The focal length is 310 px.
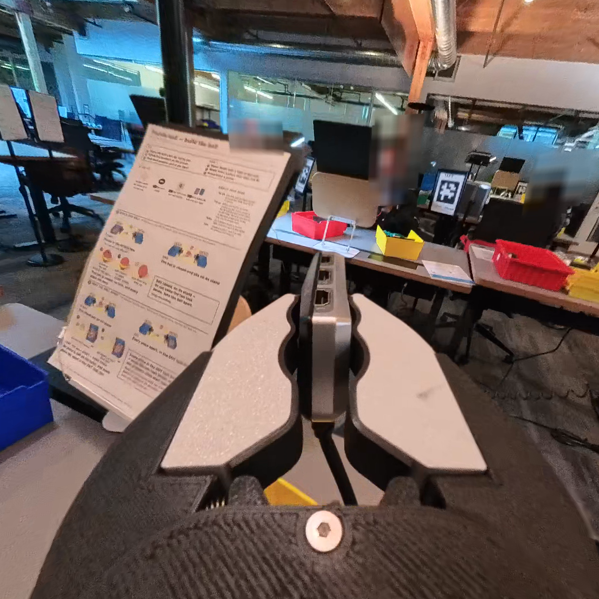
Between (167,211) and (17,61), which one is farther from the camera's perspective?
(17,61)

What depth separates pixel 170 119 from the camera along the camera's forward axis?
75.7 cm

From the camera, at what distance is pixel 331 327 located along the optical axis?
99mm

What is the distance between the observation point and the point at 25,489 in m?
0.455

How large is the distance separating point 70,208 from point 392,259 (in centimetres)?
374.0

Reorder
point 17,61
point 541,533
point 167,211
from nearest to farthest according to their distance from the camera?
1. point 541,533
2. point 167,211
3. point 17,61

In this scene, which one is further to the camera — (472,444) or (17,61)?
(17,61)

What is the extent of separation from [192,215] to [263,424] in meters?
0.472

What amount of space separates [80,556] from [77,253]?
3.693 meters

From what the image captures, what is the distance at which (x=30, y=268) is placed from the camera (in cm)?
271.3

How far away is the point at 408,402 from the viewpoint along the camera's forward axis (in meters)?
0.074

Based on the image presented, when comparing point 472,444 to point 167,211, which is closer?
point 472,444

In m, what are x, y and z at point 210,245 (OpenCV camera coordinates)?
(-0.123, -0.075, 0.465)

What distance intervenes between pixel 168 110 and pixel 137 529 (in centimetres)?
87.4

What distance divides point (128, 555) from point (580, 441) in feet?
7.240

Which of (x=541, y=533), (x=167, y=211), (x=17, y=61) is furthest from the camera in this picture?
(x=17, y=61)

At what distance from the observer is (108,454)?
0.067 meters

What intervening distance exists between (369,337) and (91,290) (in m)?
0.571

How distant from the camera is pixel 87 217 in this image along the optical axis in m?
4.106

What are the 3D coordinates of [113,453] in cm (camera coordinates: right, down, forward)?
(-3.9, 3.4, 6.7)

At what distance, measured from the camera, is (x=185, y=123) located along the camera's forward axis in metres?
0.770

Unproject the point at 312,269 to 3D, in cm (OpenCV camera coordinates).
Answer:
(0.8, -1.3, 13.9)

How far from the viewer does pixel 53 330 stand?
2.618 ft
